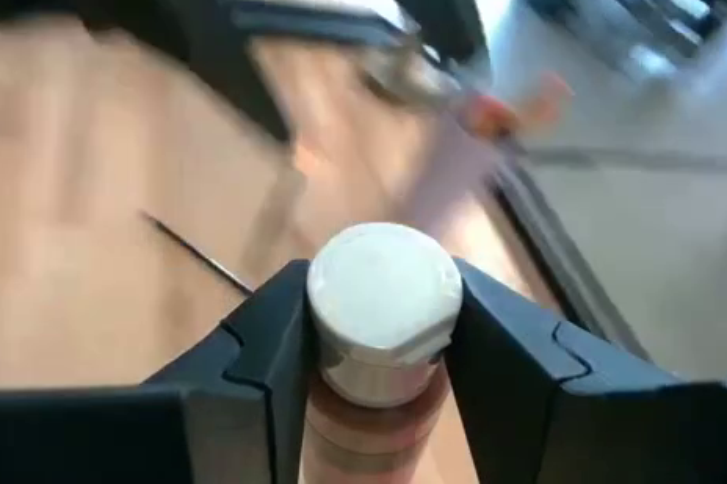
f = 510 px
The width across the white cap at (383, 281) works out to 2.6 centimeters.
The depth of the white cap at (383, 281) is 8.7 centimeters.
